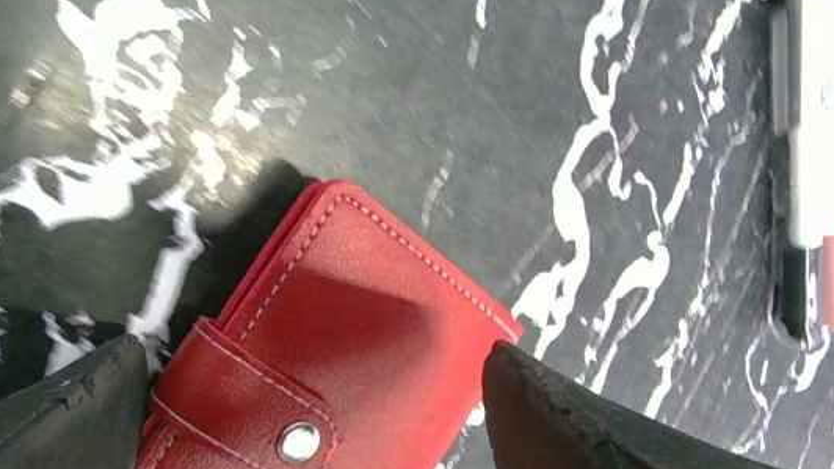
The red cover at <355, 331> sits 10 millimeters from the gripper's fingertips.
